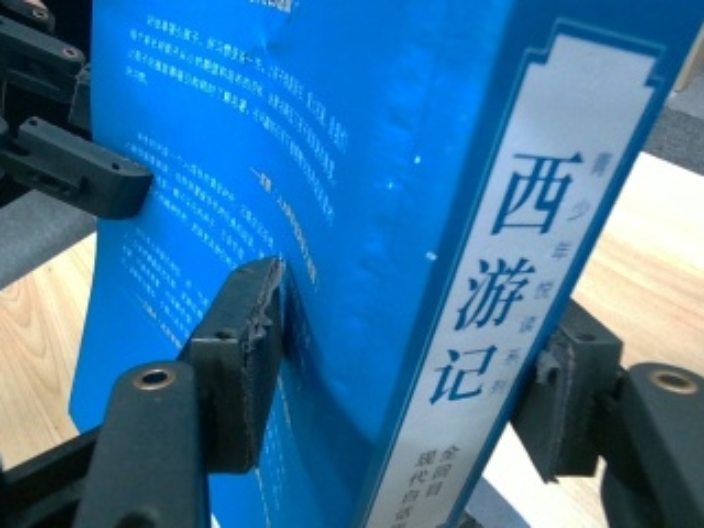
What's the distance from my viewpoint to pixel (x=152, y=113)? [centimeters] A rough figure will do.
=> 16 centimeters.
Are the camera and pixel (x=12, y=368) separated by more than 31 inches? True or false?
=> False.
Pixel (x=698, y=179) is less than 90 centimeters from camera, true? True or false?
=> True.
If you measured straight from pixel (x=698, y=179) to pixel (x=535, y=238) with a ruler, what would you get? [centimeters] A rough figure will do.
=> 40 centimeters.
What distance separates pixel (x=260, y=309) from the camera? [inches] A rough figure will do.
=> 3 inches.
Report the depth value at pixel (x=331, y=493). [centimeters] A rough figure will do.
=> 8 centimeters.
